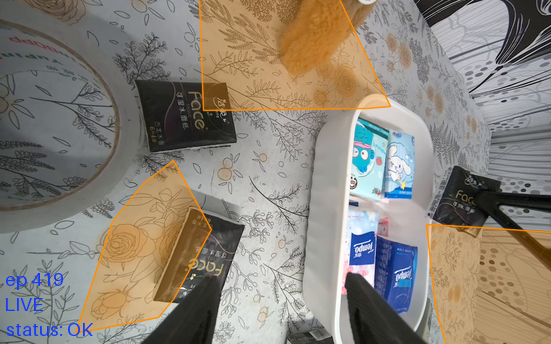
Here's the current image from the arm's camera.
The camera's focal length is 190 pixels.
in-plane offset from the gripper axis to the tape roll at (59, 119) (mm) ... left 144 and up 60
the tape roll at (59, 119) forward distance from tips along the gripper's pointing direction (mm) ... 67
